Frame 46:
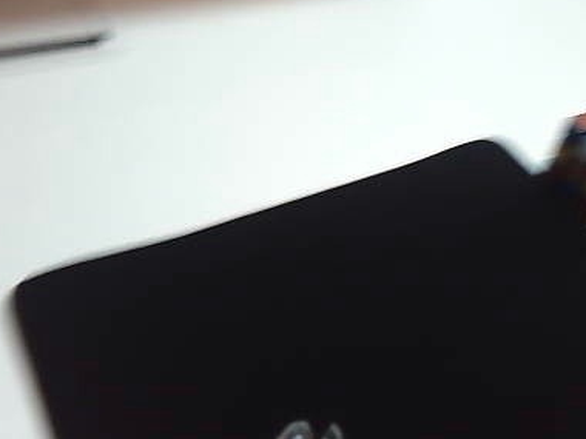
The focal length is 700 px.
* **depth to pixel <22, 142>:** 48 cm.
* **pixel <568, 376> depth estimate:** 40 cm.
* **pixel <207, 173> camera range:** 48 cm.
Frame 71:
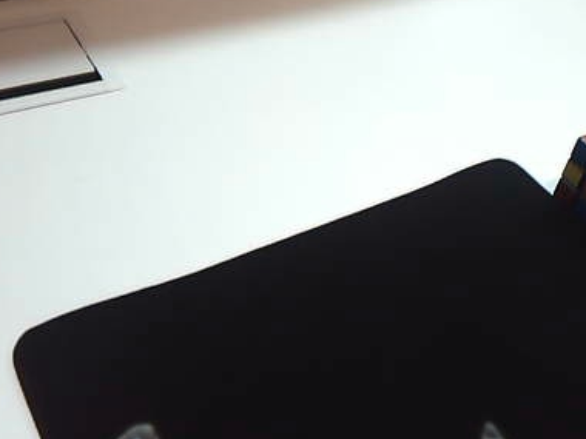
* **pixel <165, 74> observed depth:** 58 cm.
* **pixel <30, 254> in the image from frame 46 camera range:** 42 cm.
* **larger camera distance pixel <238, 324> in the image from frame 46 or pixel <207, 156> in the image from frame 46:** Pixel <207, 156> in the image from frame 46.
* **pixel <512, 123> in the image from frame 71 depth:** 57 cm.
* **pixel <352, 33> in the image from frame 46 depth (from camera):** 63 cm.
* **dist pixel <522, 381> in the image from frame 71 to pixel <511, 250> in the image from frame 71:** 10 cm.
